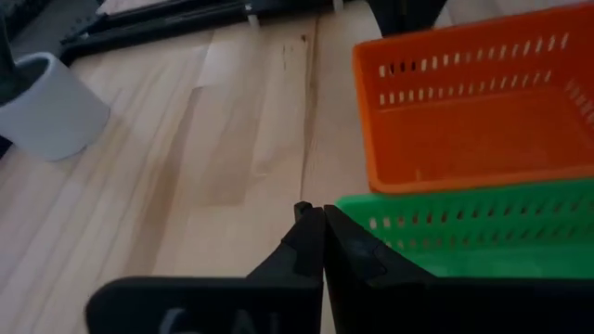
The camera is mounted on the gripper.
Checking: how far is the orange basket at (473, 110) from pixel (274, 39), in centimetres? 23.4 centimetres
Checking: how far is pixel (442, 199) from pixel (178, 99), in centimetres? 29.9 centimetres
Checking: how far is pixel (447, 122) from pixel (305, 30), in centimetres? 20.4 centimetres
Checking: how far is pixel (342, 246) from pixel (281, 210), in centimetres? 15.4 centimetres
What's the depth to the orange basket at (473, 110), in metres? 0.229 metres
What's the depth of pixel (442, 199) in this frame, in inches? 5.7 inches
